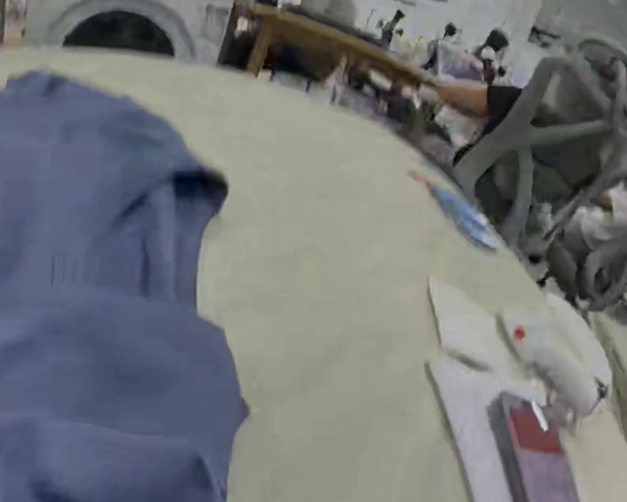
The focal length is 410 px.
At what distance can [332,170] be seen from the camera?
53.8cm

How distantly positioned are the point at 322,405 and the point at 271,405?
0.030 meters

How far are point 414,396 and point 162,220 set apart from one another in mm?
194

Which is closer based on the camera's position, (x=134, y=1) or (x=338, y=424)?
(x=338, y=424)

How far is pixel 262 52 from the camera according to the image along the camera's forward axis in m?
1.274

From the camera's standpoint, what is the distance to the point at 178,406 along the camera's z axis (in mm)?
156

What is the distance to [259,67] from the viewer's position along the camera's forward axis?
4.264ft

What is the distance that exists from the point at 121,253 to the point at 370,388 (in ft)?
0.545

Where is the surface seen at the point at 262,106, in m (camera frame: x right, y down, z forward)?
(-0.075, -0.256, 0.716)

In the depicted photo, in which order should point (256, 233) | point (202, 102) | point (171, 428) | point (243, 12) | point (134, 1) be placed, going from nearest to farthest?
1. point (171, 428)
2. point (256, 233)
3. point (202, 102)
4. point (134, 1)
5. point (243, 12)

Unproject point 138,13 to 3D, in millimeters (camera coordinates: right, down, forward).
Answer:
(-432, -733, 1048)

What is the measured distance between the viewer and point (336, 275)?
1.047 feet

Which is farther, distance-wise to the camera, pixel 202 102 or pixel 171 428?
pixel 202 102

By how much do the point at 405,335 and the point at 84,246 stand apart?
8.81 inches

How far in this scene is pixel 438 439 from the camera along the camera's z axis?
22.8cm

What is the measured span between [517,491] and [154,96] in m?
0.608

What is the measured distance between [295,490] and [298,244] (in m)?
0.205

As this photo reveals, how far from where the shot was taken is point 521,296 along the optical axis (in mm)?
522

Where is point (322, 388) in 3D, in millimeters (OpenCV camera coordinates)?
(7, 72, 215)

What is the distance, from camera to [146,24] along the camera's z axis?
108.1 centimetres

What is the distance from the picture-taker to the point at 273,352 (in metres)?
0.221

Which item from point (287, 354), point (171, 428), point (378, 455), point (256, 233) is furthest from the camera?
point (256, 233)
